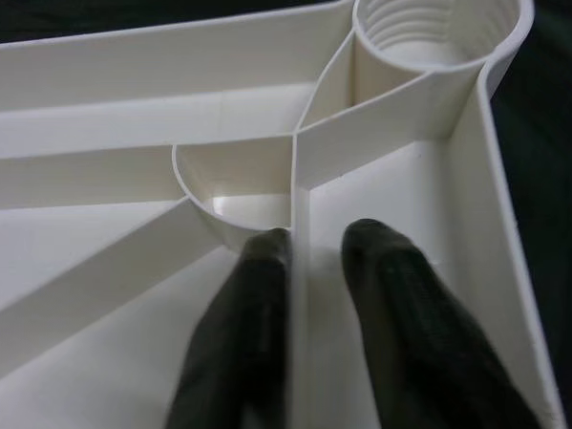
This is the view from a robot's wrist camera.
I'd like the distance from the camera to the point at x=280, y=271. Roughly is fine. Approximately 7 centimeters.
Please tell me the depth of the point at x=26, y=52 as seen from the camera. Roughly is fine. Approximately 17 centimeters.
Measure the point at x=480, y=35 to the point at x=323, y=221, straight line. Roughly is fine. Approximately 8 centimeters.
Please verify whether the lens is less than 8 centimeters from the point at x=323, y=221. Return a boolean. False
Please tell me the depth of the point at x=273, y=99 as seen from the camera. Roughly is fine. Approximately 16 centimeters.
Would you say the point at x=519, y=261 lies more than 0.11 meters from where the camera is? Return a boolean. False
